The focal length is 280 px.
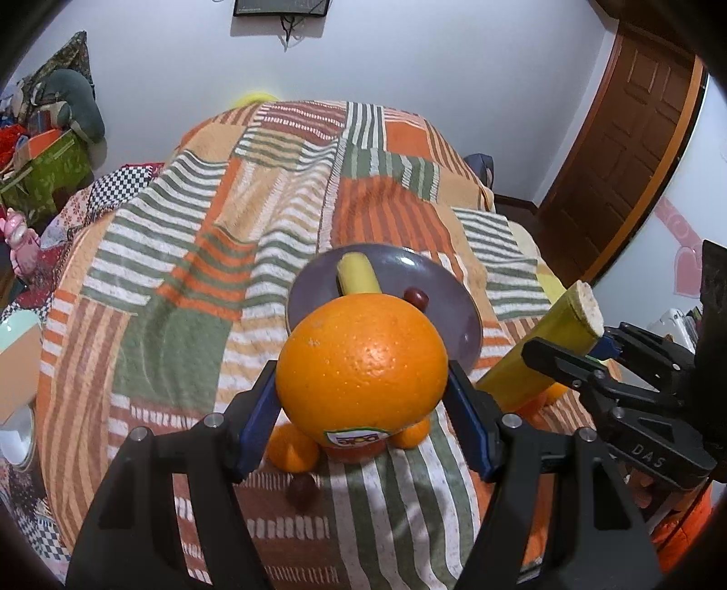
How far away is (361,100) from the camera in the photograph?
1135 millimetres

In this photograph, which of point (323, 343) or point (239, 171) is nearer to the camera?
point (323, 343)

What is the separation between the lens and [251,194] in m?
0.351

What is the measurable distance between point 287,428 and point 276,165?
0.425m

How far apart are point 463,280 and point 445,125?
1412 millimetres

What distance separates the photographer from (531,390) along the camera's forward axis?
146 millimetres

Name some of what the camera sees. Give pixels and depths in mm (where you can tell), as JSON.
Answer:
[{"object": "dark grape-like fruit", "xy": [302, 491], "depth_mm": 152}, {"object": "small dark red fruit", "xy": [416, 297]}]

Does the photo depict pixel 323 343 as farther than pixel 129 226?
No

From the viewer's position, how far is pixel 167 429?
157mm

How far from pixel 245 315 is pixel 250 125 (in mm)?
409

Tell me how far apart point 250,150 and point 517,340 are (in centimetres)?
50.2

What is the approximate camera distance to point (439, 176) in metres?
0.518

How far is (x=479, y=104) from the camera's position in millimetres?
1237

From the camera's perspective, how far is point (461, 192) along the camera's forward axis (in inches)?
21.32

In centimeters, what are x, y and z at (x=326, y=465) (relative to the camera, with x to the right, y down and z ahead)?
(-2.7, 12.4, 17.1)

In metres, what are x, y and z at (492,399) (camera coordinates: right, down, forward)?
(0.043, 0.036, 0.083)

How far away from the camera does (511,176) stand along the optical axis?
1.728 meters

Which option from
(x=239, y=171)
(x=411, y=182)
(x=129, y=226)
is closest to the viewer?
(x=129, y=226)
